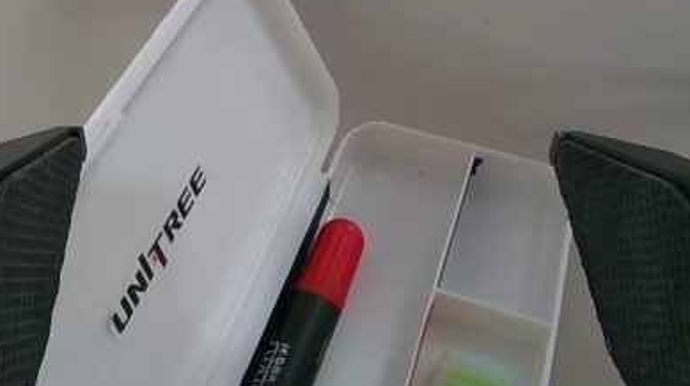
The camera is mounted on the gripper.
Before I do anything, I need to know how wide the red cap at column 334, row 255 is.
~1.7 centimeters

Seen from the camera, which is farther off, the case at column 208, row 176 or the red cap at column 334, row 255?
the red cap

